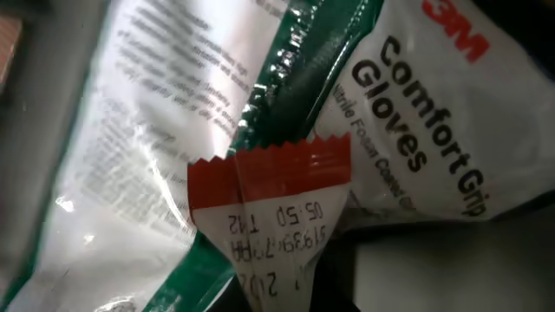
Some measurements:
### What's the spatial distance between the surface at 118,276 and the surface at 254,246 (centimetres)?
distance from the surface at 118,276 to the surface at 254,246 is roughly 8.0 cm

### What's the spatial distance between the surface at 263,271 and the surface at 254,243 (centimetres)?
distance from the surface at 263,271 to the surface at 254,243 is roughly 0.7 cm

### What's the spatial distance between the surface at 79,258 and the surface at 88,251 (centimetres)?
distance from the surface at 79,258 to the surface at 88,251 is roughly 0.5 cm

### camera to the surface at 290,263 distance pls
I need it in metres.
The surface at 290,263 appears at a camera distance of 0.072 m.

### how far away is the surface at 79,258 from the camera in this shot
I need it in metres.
The distance from the camera to the surface at 79,258 is 0.117 m.

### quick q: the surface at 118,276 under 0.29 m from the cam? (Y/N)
Y.

